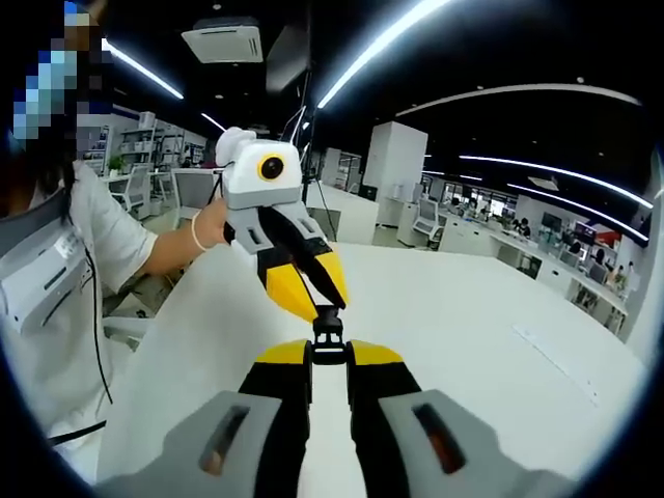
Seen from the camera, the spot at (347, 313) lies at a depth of 12.0 inches.
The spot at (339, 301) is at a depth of 6.4 inches.
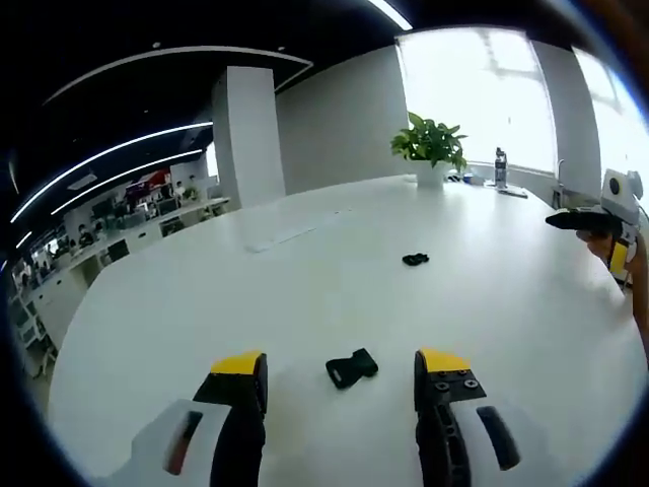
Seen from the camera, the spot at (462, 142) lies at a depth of 70.3 inches.
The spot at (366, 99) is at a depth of 85.5 inches.
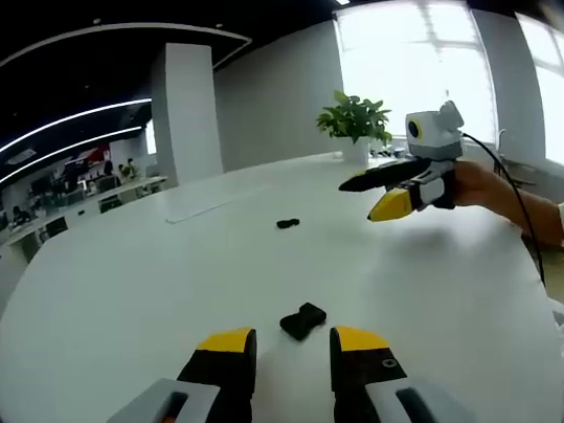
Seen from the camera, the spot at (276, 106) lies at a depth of 112.4 inches.
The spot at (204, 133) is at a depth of 111.6 inches.
